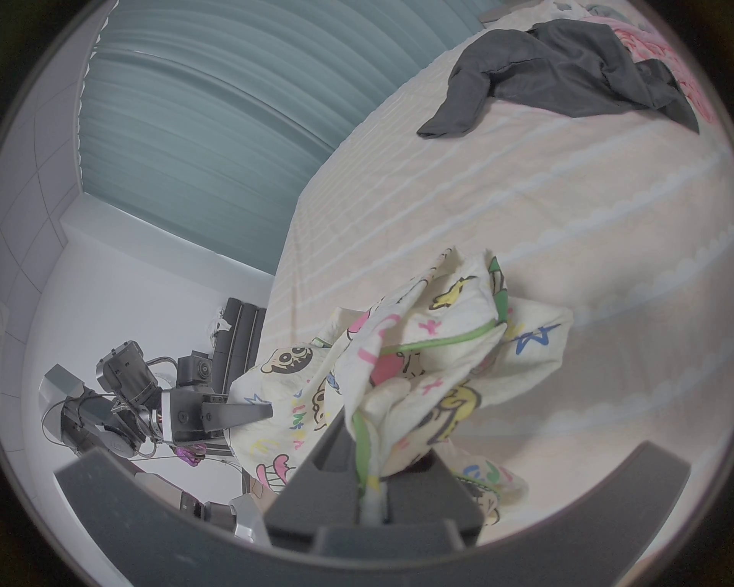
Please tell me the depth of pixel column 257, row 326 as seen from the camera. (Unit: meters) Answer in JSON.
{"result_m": 1.965}

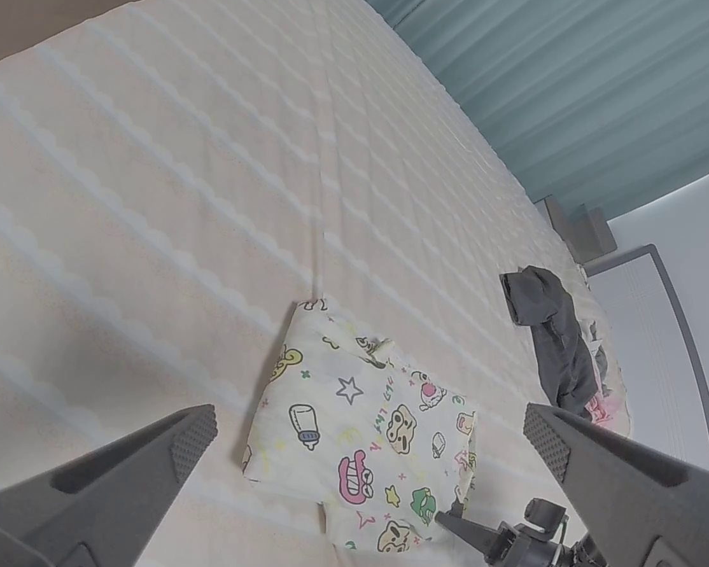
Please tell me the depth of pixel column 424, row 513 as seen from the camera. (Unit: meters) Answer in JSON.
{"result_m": 0.296}

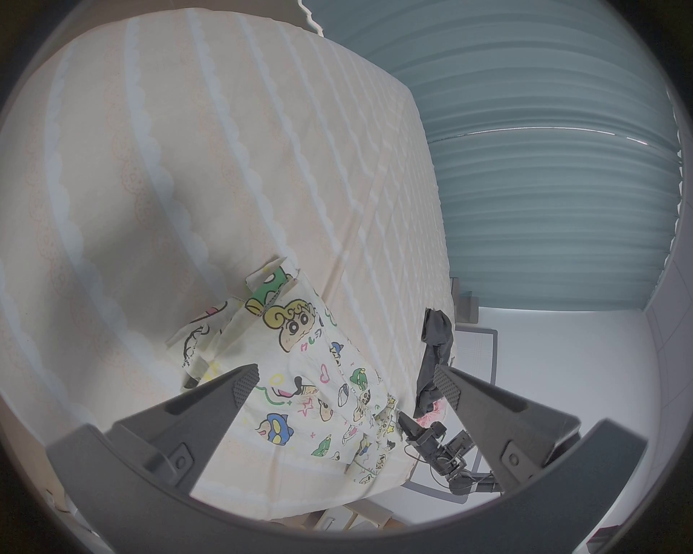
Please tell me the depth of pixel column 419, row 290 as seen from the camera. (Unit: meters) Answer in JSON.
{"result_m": 0.615}

